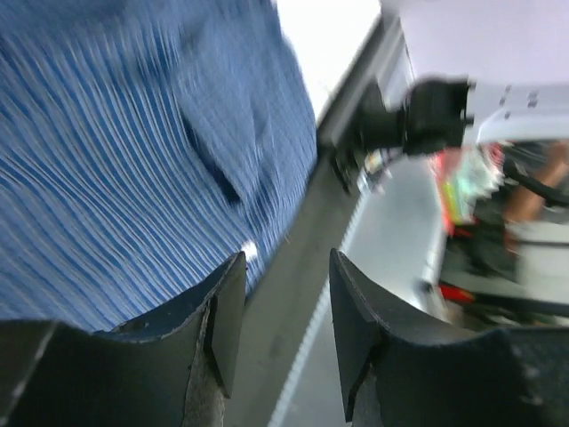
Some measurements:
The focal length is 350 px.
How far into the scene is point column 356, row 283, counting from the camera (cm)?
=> 10.3cm.
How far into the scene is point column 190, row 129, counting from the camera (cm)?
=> 21.9cm.
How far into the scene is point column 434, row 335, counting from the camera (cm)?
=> 6.3cm.
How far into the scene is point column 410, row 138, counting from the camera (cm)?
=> 45.2cm.
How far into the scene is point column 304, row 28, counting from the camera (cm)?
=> 39.9cm.
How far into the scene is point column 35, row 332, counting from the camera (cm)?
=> 3.3cm.
